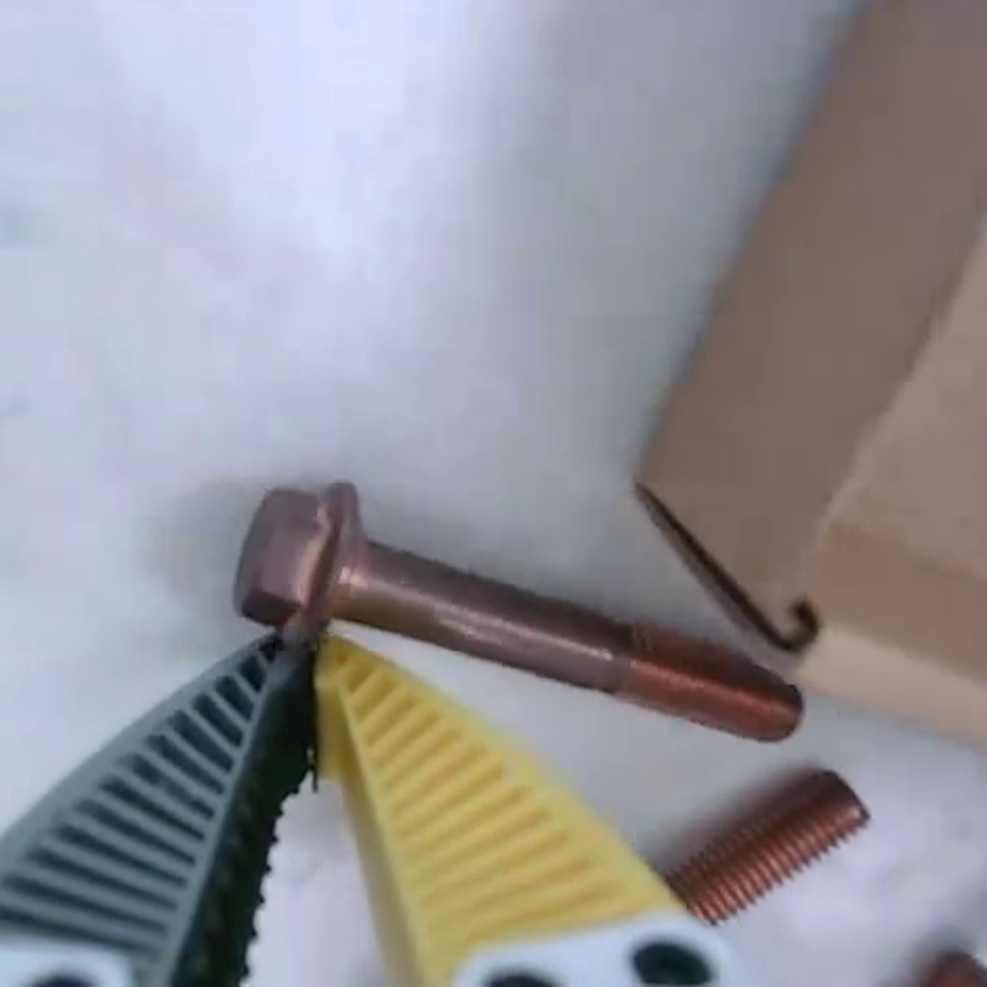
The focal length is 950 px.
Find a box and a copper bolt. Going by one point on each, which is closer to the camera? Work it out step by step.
Box: at (841, 473), depth ≈ 8.4 cm
Copper bolt: at (309, 572), depth ≈ 11.2 cm
Depths: 8.4 < 11.2
Answer: box
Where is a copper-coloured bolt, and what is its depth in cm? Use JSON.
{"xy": [813, 813], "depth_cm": 13.2}
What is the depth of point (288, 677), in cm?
11.4
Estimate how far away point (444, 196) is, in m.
0.11
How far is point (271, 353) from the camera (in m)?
0.12
